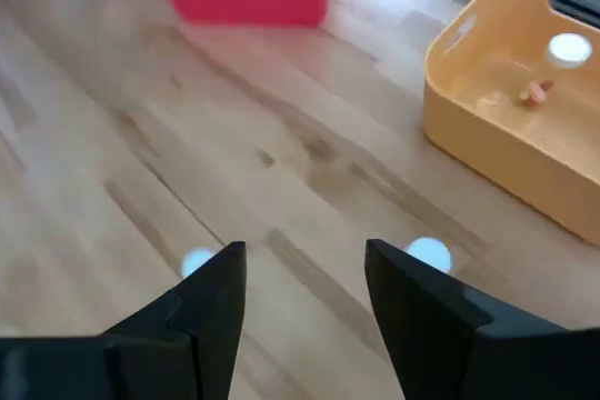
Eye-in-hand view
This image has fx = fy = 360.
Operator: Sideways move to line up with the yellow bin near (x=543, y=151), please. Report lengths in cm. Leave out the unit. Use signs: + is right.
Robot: 14.7
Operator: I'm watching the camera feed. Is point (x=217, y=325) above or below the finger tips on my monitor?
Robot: below
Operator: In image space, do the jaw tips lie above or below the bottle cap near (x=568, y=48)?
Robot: below
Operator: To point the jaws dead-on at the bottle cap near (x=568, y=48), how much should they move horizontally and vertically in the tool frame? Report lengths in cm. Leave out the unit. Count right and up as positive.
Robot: (19.4, 6.6)
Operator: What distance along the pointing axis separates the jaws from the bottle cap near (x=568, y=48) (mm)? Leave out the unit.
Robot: 180
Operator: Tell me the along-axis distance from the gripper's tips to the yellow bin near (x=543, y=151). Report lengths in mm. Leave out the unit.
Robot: 116
